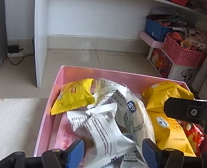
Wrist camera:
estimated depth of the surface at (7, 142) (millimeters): 214
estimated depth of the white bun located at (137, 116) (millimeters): 227
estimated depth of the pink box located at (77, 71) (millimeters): 318
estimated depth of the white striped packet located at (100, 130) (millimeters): 196
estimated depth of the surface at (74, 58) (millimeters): 1051
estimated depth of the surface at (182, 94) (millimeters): 237
